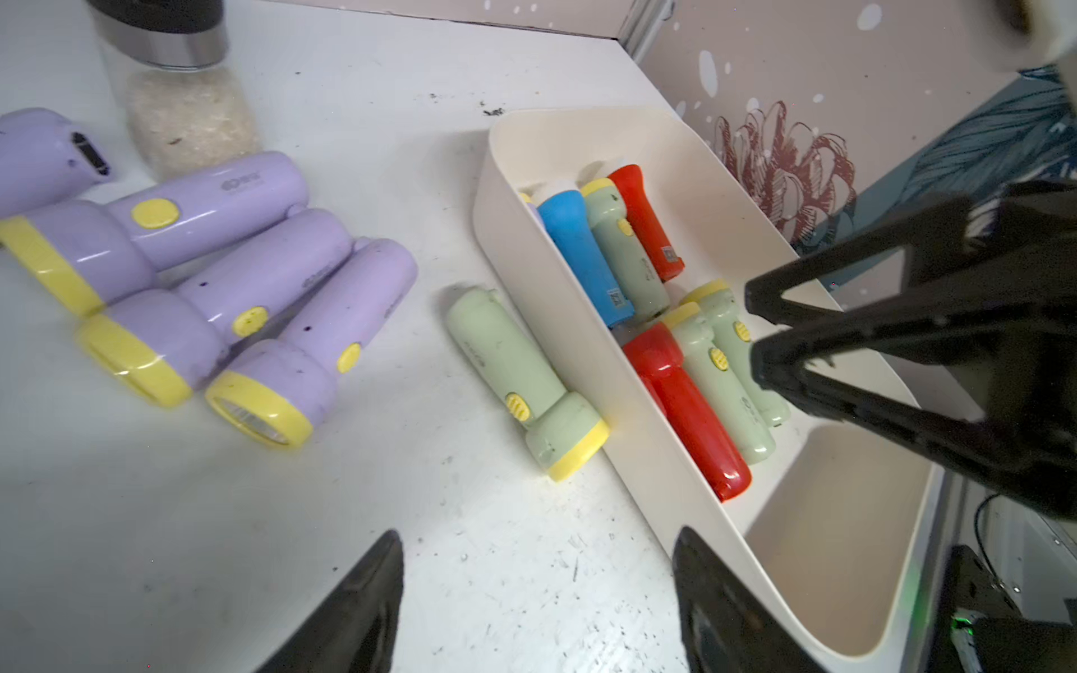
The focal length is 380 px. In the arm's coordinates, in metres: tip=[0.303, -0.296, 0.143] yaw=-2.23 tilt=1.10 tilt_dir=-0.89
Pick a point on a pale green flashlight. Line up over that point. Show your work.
Pale green flashlight: at (525, 378)
Spot straight below the gripper: (435, 569)
Offset right in the picture ≈ 0.034 m
Offset up in the picture ≈ 0.091 m
Picture right, in the arm's axes = (cos(yaw), sin(yaw)) = (cos(-2.23), sin(-2.23)) = (-0.612, -0.790)
Picture up, in the arm's axes = (-sin(yaw), cos(yaw)) = (0.790, -0.612)
Move = offset right · picture right + offset up · picture up = 0.034 · (-0.612, -0.790) + 0.091 · (0.790, -0.612) = (0.051, -0.083) m
Target = tip + move = (0.303, -0.296) + (0.051, -0.083) = (0.354, -0.379) m
Distance to move = √(0.051² + (-0.083)²) = 0.097 m
Lined up to begin with (within 0.02 m)? 0.097 ≥ 0.02, so no
